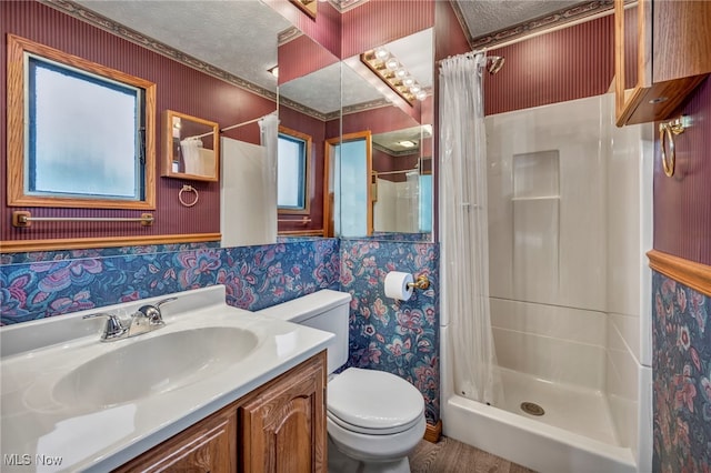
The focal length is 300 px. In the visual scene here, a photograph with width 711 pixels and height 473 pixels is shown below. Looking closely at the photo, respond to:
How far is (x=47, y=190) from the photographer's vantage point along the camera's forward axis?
81 centimetres

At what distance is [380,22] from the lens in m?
1.74

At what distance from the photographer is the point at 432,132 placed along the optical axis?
1.63 metres

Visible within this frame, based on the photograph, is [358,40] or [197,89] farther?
[358,40]

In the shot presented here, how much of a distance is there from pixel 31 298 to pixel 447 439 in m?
1.88

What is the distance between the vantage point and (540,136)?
6.50 ft

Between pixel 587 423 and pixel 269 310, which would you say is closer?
pixel 269 310

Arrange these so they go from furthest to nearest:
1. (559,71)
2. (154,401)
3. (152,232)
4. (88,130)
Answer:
(559,71) > (152,232) > (88,130) > (154,401)

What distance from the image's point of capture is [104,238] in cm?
93

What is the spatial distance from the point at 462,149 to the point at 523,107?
88 cm

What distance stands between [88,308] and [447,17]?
218cm

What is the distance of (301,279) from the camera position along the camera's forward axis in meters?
1.65

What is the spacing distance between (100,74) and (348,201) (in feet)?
4.10

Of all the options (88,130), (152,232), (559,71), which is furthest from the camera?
(559,71)

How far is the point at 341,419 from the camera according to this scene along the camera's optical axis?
4.02 ft

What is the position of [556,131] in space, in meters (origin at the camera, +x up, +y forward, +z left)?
(0.67, 1.94, -1.29)

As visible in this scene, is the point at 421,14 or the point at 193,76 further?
the point at 421,14

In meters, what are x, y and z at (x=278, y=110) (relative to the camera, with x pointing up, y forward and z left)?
(0.63, 1.50, 0.38)

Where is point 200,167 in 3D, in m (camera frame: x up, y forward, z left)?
(0.27, 1.17, 0.60)

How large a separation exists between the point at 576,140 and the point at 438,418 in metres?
1.86

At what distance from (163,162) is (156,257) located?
33 centimetres

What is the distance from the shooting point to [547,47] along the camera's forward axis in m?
2.03

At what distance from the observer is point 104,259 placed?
3.06 feet
